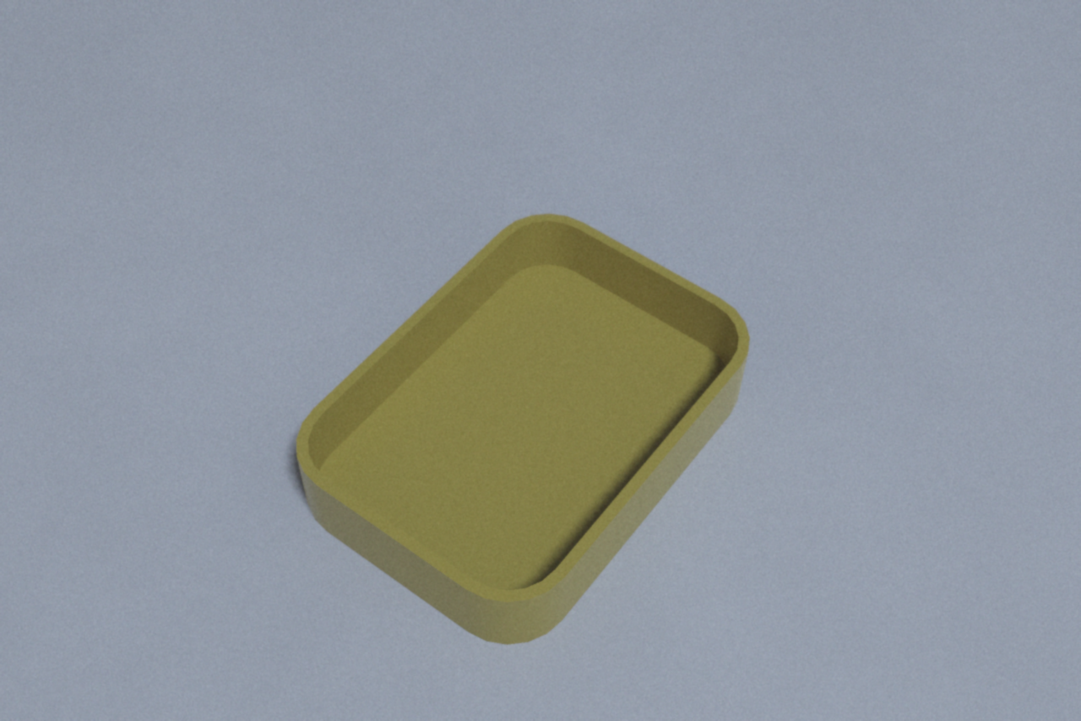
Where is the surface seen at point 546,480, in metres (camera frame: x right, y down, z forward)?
(0.001, 0.026, 0.285)

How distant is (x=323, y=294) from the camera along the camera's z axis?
320 millimetres

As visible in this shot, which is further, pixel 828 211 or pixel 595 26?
pixel 595 26

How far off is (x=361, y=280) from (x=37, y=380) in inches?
3.02

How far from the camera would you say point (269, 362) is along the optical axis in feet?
1.008

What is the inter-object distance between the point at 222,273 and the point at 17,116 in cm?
8.2

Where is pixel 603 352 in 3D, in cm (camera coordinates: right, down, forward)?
(1.4, -0.2, 30.7)

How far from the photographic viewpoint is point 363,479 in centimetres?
28.5

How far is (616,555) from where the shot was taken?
0.913 ft

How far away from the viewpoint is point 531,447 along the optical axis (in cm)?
29.1

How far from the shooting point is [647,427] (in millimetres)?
294

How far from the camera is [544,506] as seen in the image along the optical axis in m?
0.282

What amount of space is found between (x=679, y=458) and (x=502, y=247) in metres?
0.065

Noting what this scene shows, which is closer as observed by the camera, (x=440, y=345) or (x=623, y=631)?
(x=623, y=631)

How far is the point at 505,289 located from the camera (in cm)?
31.8

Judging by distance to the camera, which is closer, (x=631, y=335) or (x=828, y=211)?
(x=631, y=335)

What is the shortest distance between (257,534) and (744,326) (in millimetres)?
113

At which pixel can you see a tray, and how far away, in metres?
[523, 424], 0.294 metres
